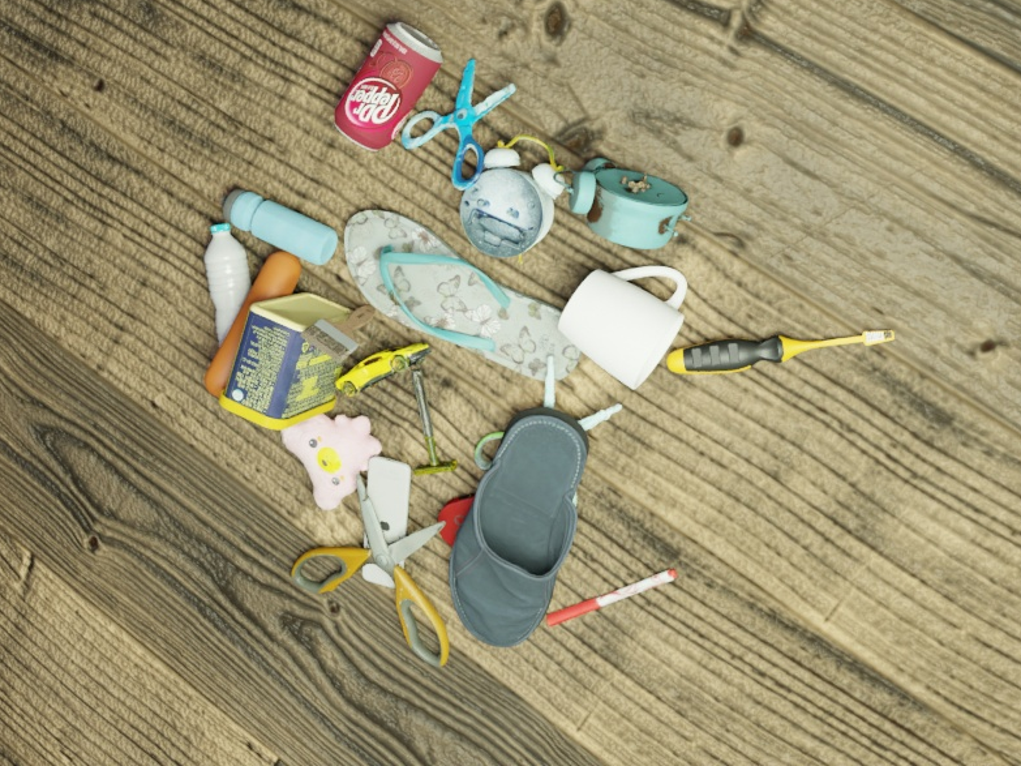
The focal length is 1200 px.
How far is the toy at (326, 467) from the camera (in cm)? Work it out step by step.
Opposite edges: (292, 425), (337, 507)
Actual size across the view ≈ 9.6 cm
Size in pixels = √((337 − 292)² + (507 − 425)²) = 94 px
Distance from the camera = focal length × actual size / size in pixels = 1200 × 9.6 / 94 = 122.6 cm
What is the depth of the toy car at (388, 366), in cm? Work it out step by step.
Opposite edges: (336, 388), (427, 343)
Actual size across the view ≈ 10.2 cm
Size in pixels = √((427 − 336)² + (388 − 343)²) = 102 px
Distance from the camera = focal length × actual size / size in pixels = 1200 × 10.2 / 102 = 120.0 cm
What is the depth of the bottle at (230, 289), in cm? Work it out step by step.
Opposite edges: (210, 226), (227, 333)
Actual size across the view ≈ 11.4 cm
Size in pixels = √((227 − 210)² + (333 − 226)²) = 108 px
Distance from the camera = focal length × actual size / size in pixels = 1200 × 11.4 / 108 = 126.7 cm
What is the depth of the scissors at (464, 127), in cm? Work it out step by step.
Opposite edges: (474, 59), (405, 148)
Actual size across the view ≈ 10.6 cm
Size in pixels = √((474 − 405)² + (148 − 59)²) = 113 px
Distance from the camera = focal length × actual size / size in pixels = 1200 × 10.6 / 113 = 112.6 cm
